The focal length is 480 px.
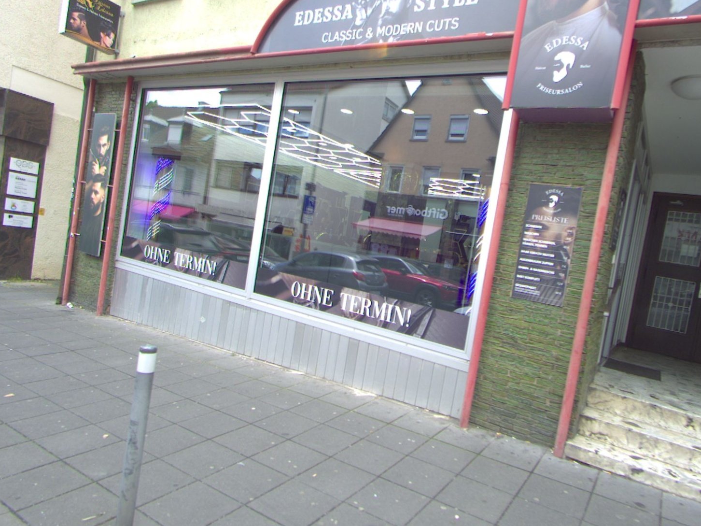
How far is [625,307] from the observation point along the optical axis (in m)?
6.42

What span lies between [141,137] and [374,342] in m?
5.07

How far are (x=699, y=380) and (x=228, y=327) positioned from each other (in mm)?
5588

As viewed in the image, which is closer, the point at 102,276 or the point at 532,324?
the point at 532,324

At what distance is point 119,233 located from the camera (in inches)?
292

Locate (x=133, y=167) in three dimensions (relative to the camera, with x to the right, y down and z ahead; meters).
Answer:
(-3.19, -1.34, 7.29)

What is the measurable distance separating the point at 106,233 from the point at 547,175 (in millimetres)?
6348

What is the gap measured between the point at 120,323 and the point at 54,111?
608 centimetres

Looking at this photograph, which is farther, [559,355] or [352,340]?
[352,340]

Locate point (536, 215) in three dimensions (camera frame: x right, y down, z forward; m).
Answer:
(1.57, -0.39, 3.92)

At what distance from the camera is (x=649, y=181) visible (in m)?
6.52

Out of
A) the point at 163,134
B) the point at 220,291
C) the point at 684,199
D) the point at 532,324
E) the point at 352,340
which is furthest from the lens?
the point at 163,134

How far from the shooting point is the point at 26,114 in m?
10.1

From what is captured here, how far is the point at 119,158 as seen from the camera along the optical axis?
7.32 meters

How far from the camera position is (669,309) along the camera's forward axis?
800 centimetres

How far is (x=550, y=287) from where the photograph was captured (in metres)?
3.82

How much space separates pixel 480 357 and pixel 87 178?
6.73 metres

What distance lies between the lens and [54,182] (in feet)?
35.3

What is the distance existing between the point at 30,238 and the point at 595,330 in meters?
11.1

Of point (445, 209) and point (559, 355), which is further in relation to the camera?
point (445, 209)

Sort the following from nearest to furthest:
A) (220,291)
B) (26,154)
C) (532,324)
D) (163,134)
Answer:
(532,324)
(220,291)
(163,134)
(26,154)

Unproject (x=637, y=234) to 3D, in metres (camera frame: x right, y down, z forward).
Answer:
(3.97, -0.38, 6.35)

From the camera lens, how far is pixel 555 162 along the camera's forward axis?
3.85m
